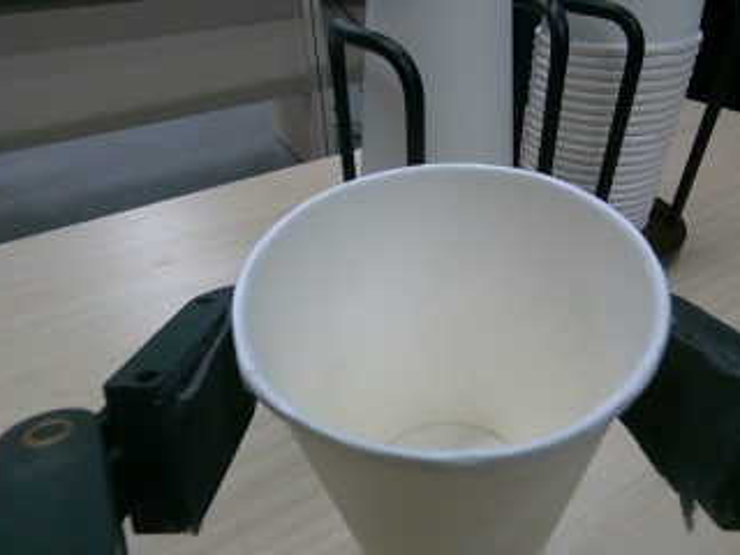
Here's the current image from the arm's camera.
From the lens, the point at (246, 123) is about 237 centimeters away.
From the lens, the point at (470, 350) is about 12 centimeters away.
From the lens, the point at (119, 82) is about 140 centimeters away.
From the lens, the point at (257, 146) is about 212 centimeters away.
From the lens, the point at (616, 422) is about 19 centimeters away.
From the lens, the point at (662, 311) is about 7 centimeters away.
